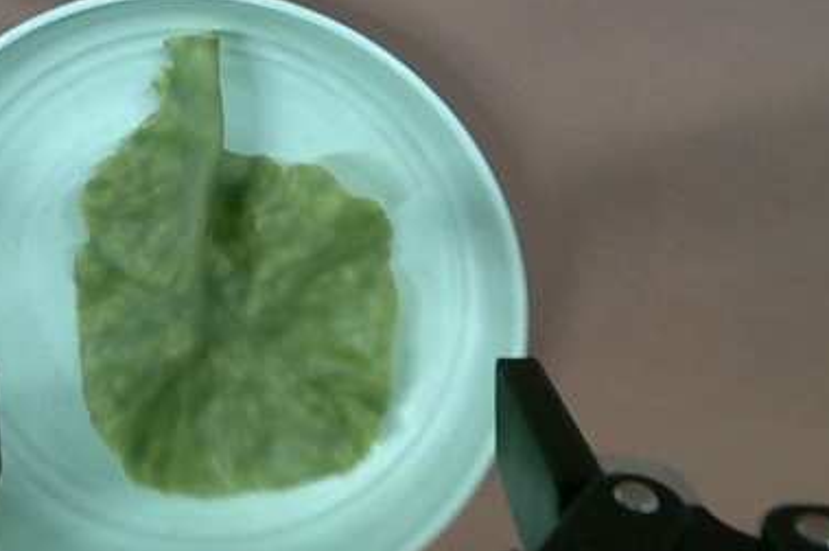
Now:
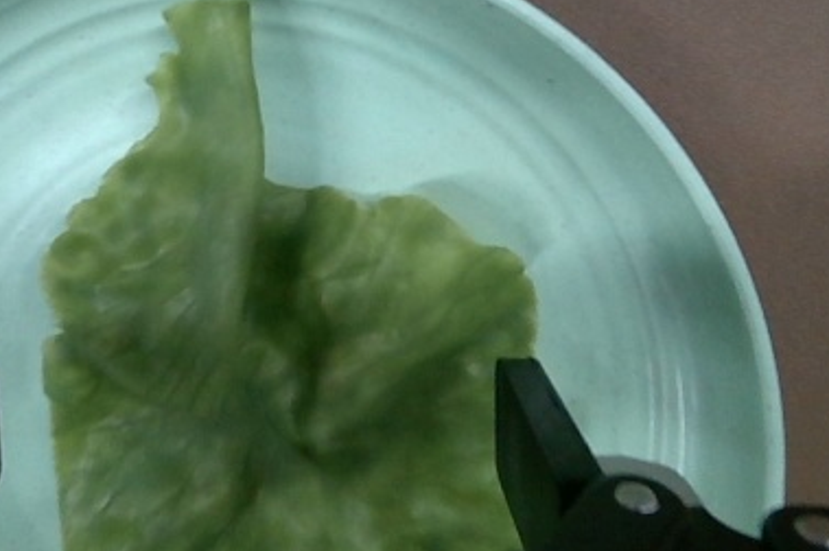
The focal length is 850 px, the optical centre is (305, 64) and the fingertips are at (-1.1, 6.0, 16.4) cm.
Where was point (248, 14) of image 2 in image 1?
[217, 46]
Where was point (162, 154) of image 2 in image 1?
[160, 131]
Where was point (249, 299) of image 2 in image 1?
[210, 224]
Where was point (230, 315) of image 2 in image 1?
[198, 234]
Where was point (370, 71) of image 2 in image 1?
[295, 83]
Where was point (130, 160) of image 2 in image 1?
[138, 133]
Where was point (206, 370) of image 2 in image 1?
[181, 267]
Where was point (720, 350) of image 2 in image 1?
[498, 269]
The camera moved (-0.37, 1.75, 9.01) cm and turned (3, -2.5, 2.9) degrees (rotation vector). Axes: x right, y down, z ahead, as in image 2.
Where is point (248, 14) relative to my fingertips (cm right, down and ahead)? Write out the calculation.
Same point in image 1: (217, 46)
Lens distortion: small
Without the rotation = (217, 46) rotated by (-3, 2.5, -2.9) degrees = (255, 94)
Disparity in y = 94 - 14 = 80 px
Pixels from centre = 94 - 64 = 30 px
Depth = (focal length · move down - pixels from centre · move ahead) / disparity = (850 · 1.75 - 30 · 9.01) / 80 = (1487.5 - 270.3) / 80 = 1217.2 / 80 = 15.2 cm
Right of the camera = (x - centre x) · depth / focal length = (248 - 305) · 15.2 / 850 = -1.0 cm
Down from the camera = (y - centre y) · depth / focal length = (14 - 64) · 15.2 / 850 = -0.9 cm
From the fingertips = (right, down, depth) - fingertips = (-1.0, -0.9, 15.2) - (-1.1, 6.0, 16.4) = (0.1, -6.9, -1.2) cm
Would the fingertips close on that exact spot? no
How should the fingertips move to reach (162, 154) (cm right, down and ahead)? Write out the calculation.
Same point in image 1: (160, 131)
Lens distortion: small
Without the rotation = (160, 131) rotated by (-3, 2.5, -2.9) degrees = (202, 182)
Disparity in x = 202 - 162 = 40 px
Pixels from centre = 202 - 305 = -103 px
Depth = (focal length · move right - pixels from centre · move ahead) / disparity = (850 · (-0.37) - (-103) · 9.01) / 40 = (-314.5 - (-928.03)) / 40 = 613.53 / 40 = 15.3 cm
Right of the camera = (x - centre x) · depth / focal length = (162 - 305) · 15.3 / 850 = -2.6 cm
Down from the camera = (y - centre y) · depth / focal length = (154 - 64) · 15.3 / 850 = 1.6 cm
From the fingertips = (right, down, depth) - fingertips = (-2.6, 1.6, 15.3) - (-1.1, 6.0, 16.4) = (-1.5, -4.4, -1.1) cm
Would the fingertips close on that exact spot? no
